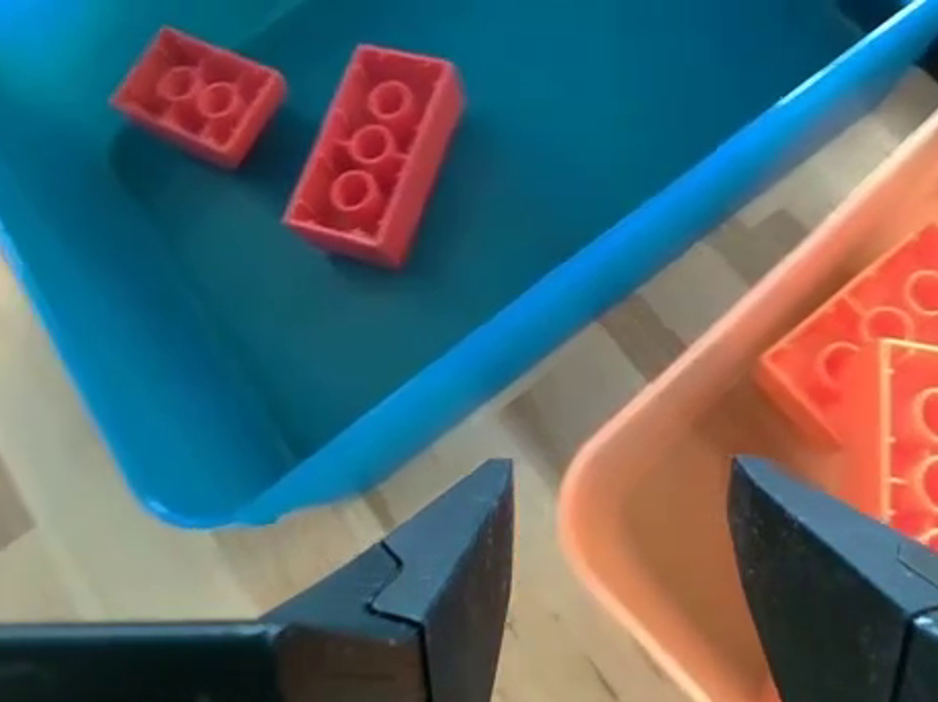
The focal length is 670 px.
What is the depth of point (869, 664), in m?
0.066
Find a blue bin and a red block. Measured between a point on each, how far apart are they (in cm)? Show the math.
Blue bin: at (277, 365), depth ≈ 21.7 cm
Red block: at (396, 109), depth ≈ 21.7 cm
Gap across the image ≈ 9.2 cm
Depth gap = 21.7 - 21.7 = 0.0 cm
Straight-line distance = sqrt(gap across the image^2 + depth gap^2) = sqrt(9.2^2 + 0.0^2) = 9.2 cm
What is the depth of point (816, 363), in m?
0.181
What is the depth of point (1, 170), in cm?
17.2
